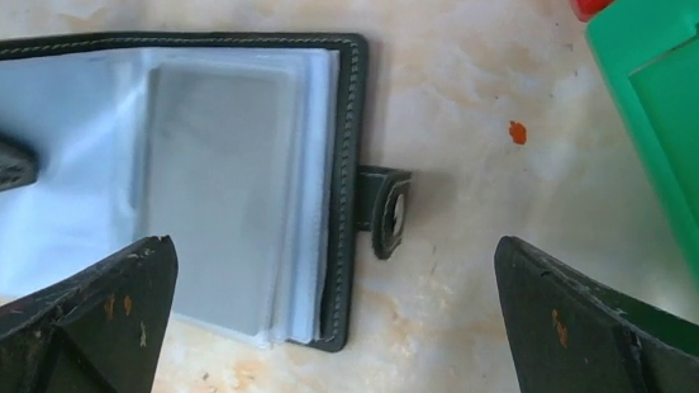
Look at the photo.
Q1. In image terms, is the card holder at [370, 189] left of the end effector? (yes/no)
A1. no

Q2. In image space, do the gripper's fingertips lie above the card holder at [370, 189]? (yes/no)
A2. no

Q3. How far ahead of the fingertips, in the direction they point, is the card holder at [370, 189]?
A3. around 0.028m

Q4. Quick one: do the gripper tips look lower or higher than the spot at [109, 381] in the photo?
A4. higher

